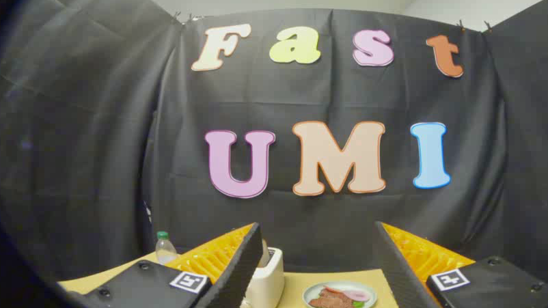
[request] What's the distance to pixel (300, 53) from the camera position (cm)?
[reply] It's about 83.7cm away.
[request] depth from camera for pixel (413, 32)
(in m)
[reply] 0.726m or so.
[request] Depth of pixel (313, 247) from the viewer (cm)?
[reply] Somewhere near 77.8cm.
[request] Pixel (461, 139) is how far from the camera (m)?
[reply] Pixel (461, 139) sits about 0.663m away.
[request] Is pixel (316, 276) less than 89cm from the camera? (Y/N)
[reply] Y
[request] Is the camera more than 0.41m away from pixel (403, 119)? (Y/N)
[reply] Y
